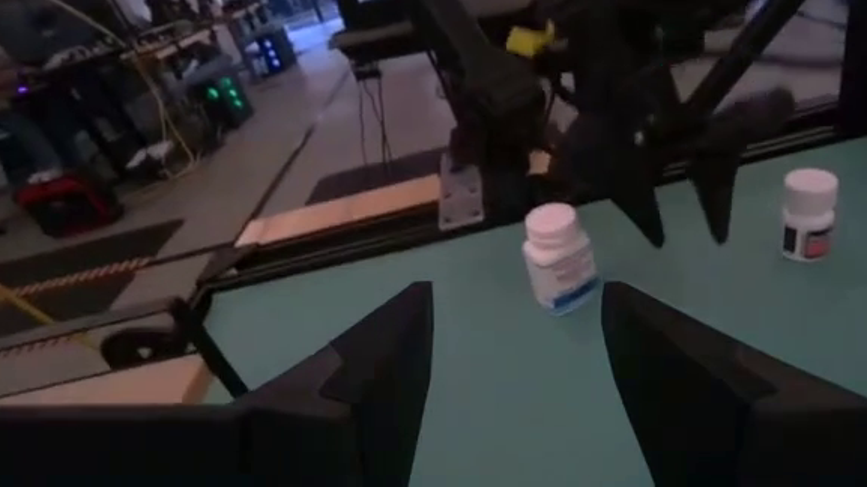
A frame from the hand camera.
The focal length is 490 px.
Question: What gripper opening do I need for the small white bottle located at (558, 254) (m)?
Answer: 0.052

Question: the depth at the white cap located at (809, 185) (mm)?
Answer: 352

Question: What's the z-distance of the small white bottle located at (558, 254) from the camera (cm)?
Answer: 37.6

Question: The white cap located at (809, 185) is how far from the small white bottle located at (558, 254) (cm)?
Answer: 18.8

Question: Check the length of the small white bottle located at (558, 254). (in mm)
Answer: 92

